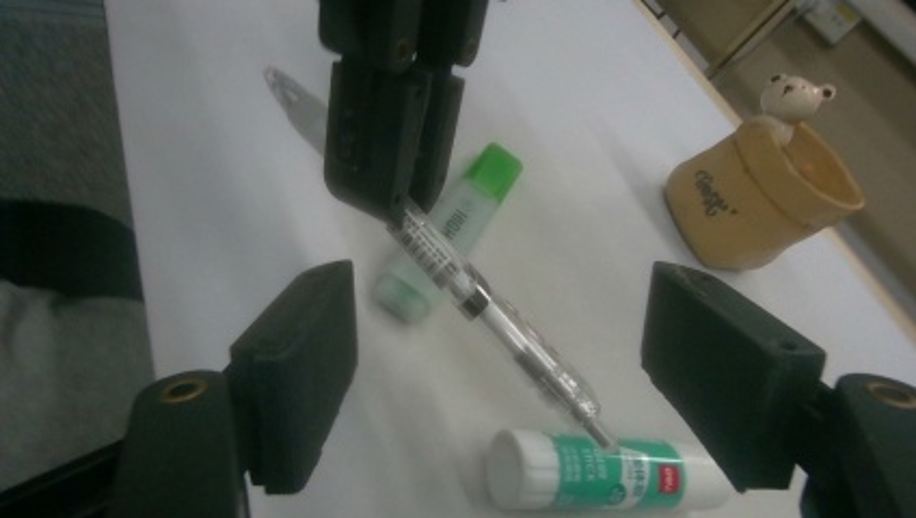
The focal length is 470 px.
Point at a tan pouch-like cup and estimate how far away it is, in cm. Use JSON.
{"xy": [759, 191], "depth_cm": 26.5}
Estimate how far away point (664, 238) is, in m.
0.301
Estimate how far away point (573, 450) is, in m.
0.162
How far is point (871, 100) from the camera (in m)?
1.327
